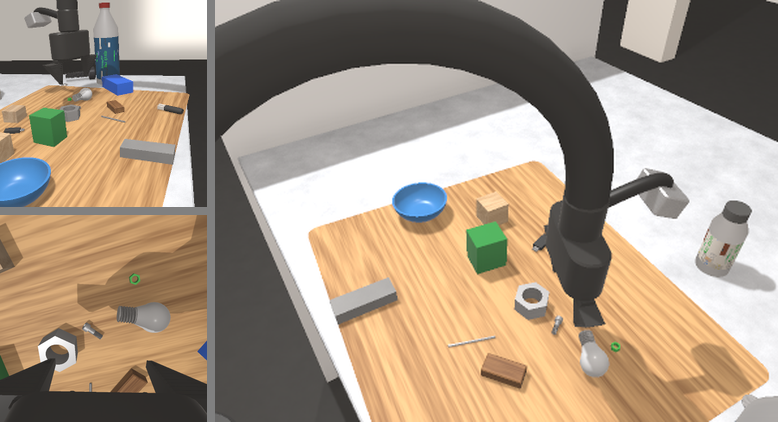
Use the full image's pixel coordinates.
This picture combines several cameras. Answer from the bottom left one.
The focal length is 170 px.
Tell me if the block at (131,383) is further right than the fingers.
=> Yes.
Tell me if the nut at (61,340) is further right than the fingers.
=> No.
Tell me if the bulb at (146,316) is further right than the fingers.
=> Yes.
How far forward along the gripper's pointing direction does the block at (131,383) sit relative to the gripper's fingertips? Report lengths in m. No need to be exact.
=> 0.05 m.
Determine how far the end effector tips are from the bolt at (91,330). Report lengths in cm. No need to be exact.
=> 6 cm in a straight line.
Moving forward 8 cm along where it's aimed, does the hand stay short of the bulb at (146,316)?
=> No.
